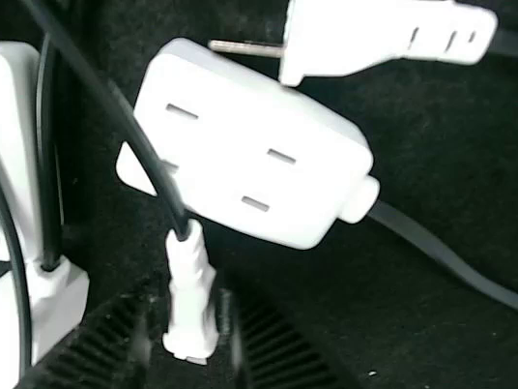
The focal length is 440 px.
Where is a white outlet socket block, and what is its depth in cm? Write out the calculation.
Position in the image: (253, 180)
Opposite edges: (136, 100), (368, 209)
Size in the image = √((368 - 136)² + (209 - 100)²) = 256 px
True size ≈ 6.1 cm
Distance from the camera = focal length · true size / size in the image = 440 · 6.1 / 256 = 10.5 cm
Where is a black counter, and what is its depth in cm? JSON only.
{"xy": [443, 386], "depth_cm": 15.4}
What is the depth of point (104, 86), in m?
0.098
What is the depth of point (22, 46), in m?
0.103
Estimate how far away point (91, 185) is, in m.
0.125
